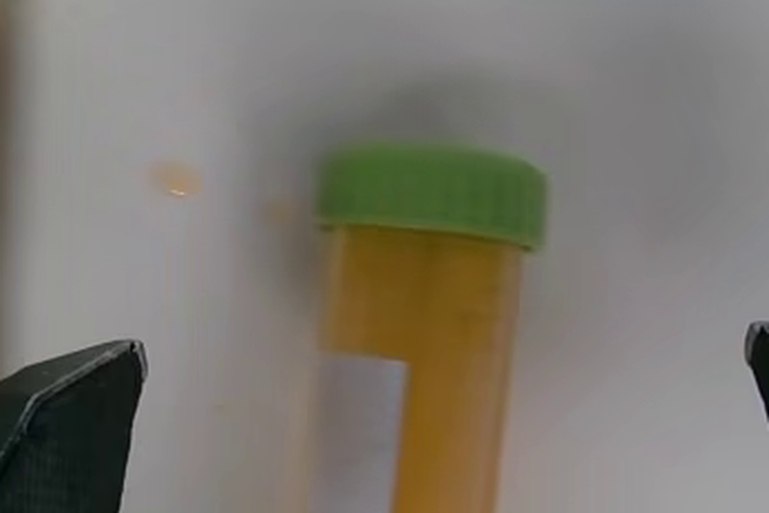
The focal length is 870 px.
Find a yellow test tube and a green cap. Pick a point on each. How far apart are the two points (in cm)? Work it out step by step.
Yellow test tube: at (434, 224), depth ≈ 12.3 cm
Green cap: at (381, 182), depth ≈ 12.5 cm
Offset across the image ≈ 1.0 cm
Depth offset = 12.5 - 12.3 = 0.2 cm
Total distance = √(offset across the image² + depth offset²) = √(1.0² + 0.2²) = 1.0 cm
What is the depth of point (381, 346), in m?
0.126
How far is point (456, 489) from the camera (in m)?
0.128
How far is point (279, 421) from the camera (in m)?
0.146
